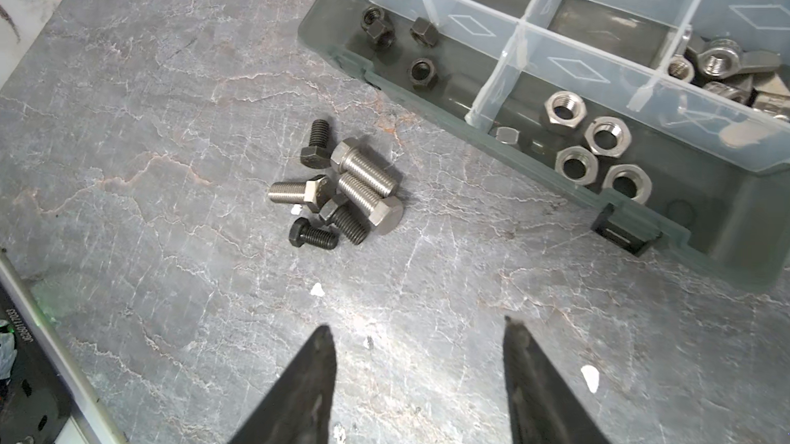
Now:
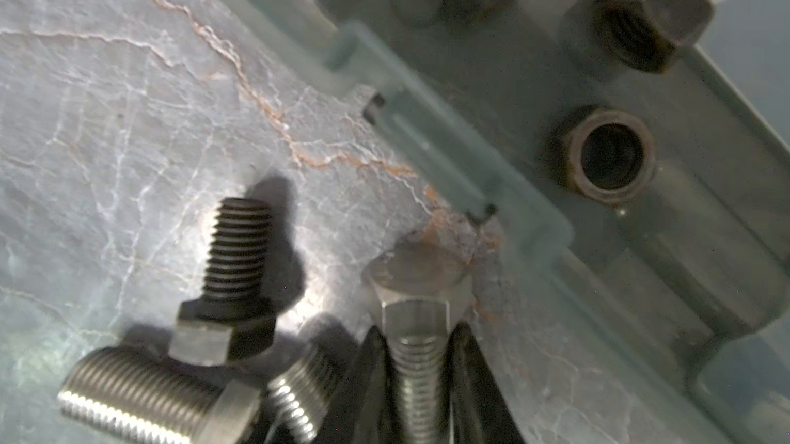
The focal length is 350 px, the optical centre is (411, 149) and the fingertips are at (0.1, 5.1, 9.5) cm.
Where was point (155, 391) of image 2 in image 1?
[293, 187]
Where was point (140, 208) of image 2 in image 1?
[290, 140]
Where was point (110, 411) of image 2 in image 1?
[281, 194]
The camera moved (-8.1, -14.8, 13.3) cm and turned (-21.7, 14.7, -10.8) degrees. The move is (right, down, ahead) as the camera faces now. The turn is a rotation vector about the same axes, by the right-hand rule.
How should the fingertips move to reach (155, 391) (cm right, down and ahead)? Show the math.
In image 1: (293, 187)
Lens distortion: small
With the camera's turn undone = (293, 187) rotated by (21.7, -14.7, 10.8) degrees = (179, 10)
Disparity in y = 10 - 391 = -381 px
Pixels from centre = 10 - 149 = -139 px
Depth = (focal length * move down - pixels from centre * move ahead) / disparity = (350 * (-14.8) - (-139) * 13.3) / (-381) = (-5180 - (-1848.7)) / (-381) = -3331.3 / (-381) = 8.7 cm
Right of the camera: about -6.4 cm
Down from the camera: about 5.6 cm
Offset = (right, down, depth) - fingertips = (-6.4, 5.6, 8.7) - (0.1, 5.1, 9.5) = (-6.5, 0.5, -0.8) cm
Would closing now pinch that exact spot? no
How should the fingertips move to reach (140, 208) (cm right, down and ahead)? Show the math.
In image 1: (290, 140)
Lens distortion: small
With the camera's turn undone = (290, 140) rotated by (21.7, -14.7, 10.8) degrees = (175, -53)
Disparity in y = -53 - 208 = -261 px
Pixels from centre = -53 - 149 = -202 px
Depth = (focal length * move down - pixels from centre * move ahead) / disparity = (350 * (-14.8) - (-202) * 13.3) / (-261) = (-5180 - (-2686.6)) / (-261) = -2493.4 / (-261) = 9.6 cm
Right of the camera = (x - centre x) * depth / focal length = (140 - 411) * 9.6 / 350 = -7.4 cm
Down from the camera = (y - centre y) * depth / focal length = (208 - 149) * 9.6 / 350 = 1.6 cm
Offset = (right, down, depth) - fingertips = (-7.4, 1.6, 9.6) - (0.1, 5.1, 9.5) = (-7.5, -3.5, 0.1) cm
Would closing now pinch that exact spot? no
